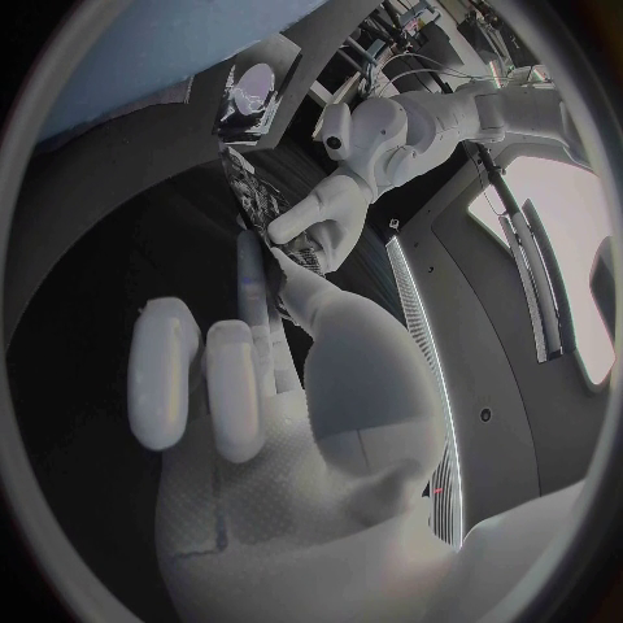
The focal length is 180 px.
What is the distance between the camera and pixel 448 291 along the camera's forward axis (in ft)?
5.222

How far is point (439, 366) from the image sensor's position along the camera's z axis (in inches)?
53.44

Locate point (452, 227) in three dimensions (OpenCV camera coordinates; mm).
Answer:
(1971, -903, 1776)

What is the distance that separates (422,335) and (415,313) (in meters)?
0.297

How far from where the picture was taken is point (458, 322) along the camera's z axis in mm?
1351

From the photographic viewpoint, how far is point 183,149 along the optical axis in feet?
0.594

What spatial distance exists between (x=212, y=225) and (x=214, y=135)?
18.87 inches

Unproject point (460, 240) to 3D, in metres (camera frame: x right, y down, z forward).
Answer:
(1.897, -0.696, 1.599)

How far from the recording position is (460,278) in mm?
1482

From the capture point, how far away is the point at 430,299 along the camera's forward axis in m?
1.832

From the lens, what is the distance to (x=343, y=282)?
1177 millimetres

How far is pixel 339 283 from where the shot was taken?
44.45 inches

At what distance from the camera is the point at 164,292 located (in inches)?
16.36

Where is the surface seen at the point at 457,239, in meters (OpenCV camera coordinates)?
(1.900, -0.723, 1.644)
